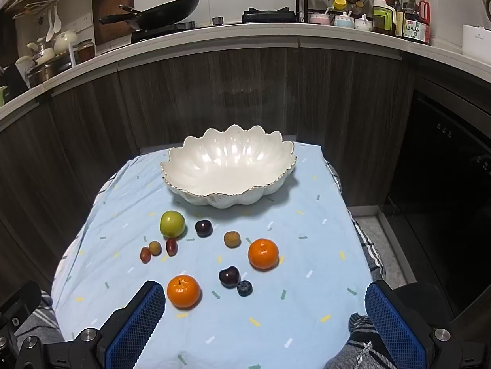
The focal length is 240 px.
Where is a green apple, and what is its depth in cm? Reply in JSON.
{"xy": [172, 224], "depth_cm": 39.6}
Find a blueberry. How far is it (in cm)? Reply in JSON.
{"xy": [244, 288], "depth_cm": 32.5}
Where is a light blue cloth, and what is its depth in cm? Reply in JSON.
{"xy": [281, 319], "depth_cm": 29.8}
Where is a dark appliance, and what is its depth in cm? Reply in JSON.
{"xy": [471, 216], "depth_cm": 47.4}
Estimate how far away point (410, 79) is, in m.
0.637
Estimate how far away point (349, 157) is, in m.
0.883
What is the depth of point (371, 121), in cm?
77.9
